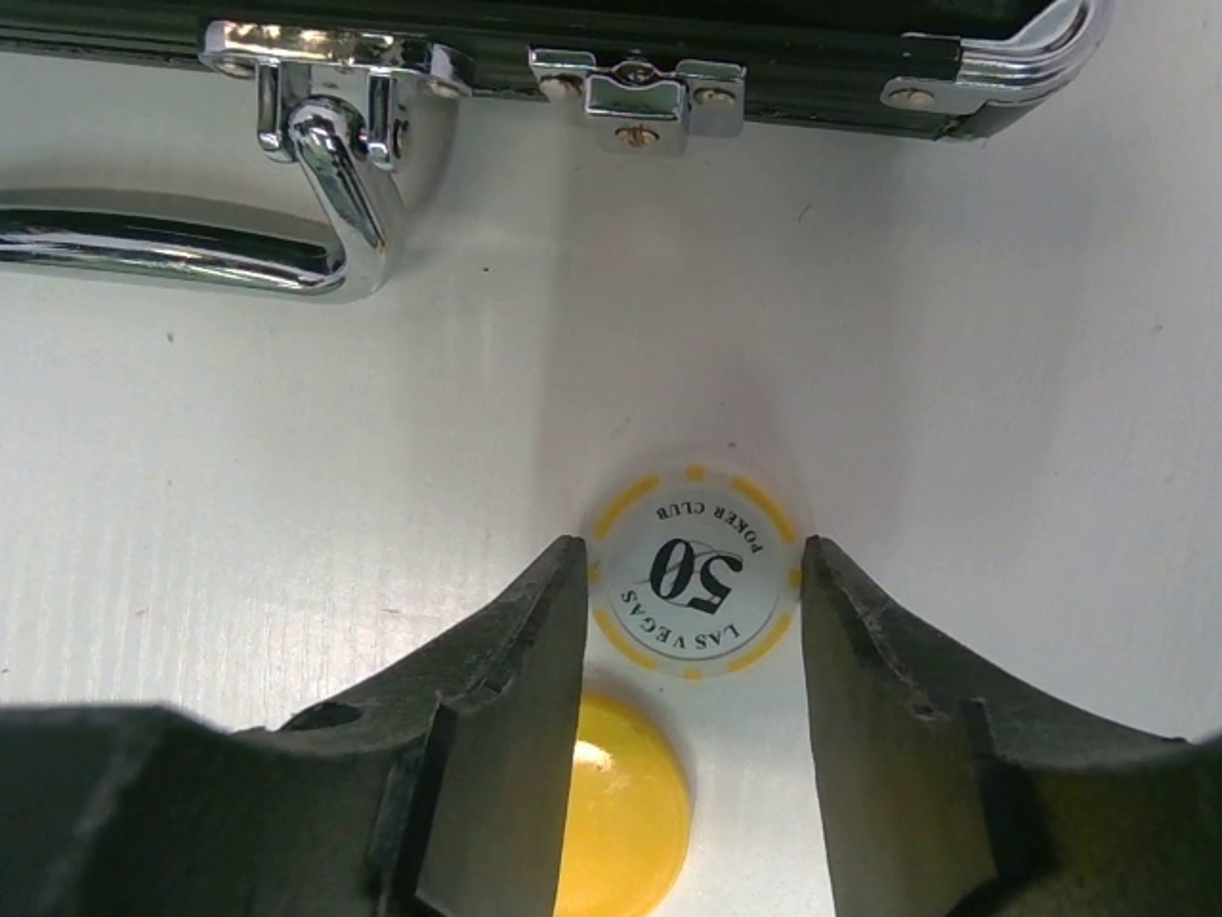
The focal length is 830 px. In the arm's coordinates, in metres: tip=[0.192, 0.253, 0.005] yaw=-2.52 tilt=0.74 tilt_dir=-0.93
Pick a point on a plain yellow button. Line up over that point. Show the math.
Plain yellow button: at (629, 820)
Going straight down, the gripper lands at: (697, 552)
Error right in the image ≈ -0.012 m
Error up in the image ≈ -0.051 m
Image right, in the arm's axes = (cos(yaw), sin(yaw)) = (cos(-2.52), sin(-2.52)) = (-0.813, -0.582)
Image up, in the arm's axes = (-sin(yaw), cos(yaw)) = (0.582, -0.813)
Move = error right × image right + error up × image up = -0.012 × (-0.813, -0.582) + (-0.051) × (0.582, -0.813) = (-0.020, 0.048) m
Target = tip + move = (0.192, 0.253) + (-0.020, 0.048) = (0.172, 0.301) m
Length of the move = √((-0.020)² + 0.048²) = 0.052 m
Lined up before moving (within 0.02 m)? 0.052 ≥ 0.02, so no
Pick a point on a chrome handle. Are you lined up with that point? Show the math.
Chrome handle: at (319, 134)
Going straight down, the gripper lands at: (697, 552)
Error right in the image ≈ -0.052 m
Error up in the image ≈ 0.065 m
Image right, in the arm's axes = (cos(yaw), sin(yaw)) = (cos(-2.52), sin(-2.52)) = (-0.813, -0.582)
Image up, in the arm's axes = (-sin(yaw), cos(yaw)) = (0.582, -0.813)
Move = error right × image right + error up × image up = -0.052 × (-0.813, -0.582) + 0.065 × (0.582, -0.813) = (0.080, -0.023) m
Target = tip + move = (0.192, 0.253) + (0.080, -0.023) = (0.272, 0.230) m
Length of the move = √(0.080² + (-0.023)²) = 0.083 m
Lined up (within 0.02 m)? 0.083 ≥ 0.02, so no
